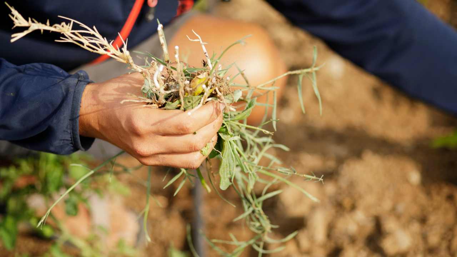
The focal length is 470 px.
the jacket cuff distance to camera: 562 mm.
